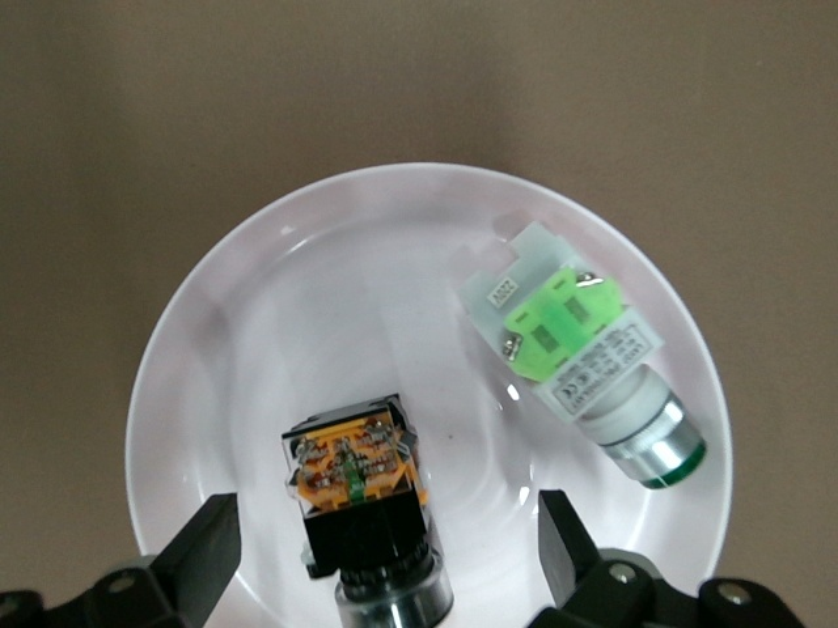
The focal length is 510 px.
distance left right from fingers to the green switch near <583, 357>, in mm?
55mm to the right, approximately.
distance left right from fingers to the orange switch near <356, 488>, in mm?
8mm to the left, approximately.
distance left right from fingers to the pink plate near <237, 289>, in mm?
48mm to the left, approximately.
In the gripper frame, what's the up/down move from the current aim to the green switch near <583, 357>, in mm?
Target offset 51mm up.
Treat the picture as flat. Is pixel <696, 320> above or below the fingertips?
In the picture, pixel <696, 320> is above the fingertips.
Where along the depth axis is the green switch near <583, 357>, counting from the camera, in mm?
I'd estimate 139mm.
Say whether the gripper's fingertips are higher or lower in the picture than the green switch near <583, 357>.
The gripper's fingertips are lower in the picture.
